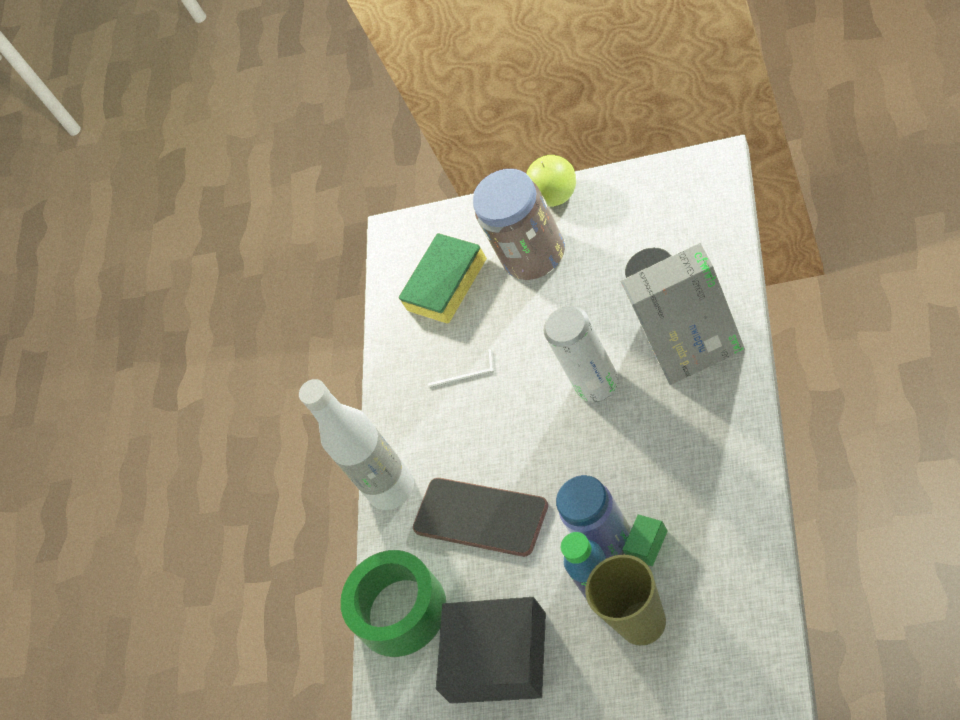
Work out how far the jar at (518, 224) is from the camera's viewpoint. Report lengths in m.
The camera is 1.99 metres from the jar at (518, 224).

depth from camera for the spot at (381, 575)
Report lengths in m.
It's about 1.90 metres away.

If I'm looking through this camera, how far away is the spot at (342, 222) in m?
3.34 metres, roughly.

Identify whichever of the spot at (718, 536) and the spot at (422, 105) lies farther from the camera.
the spot at (422, 105)

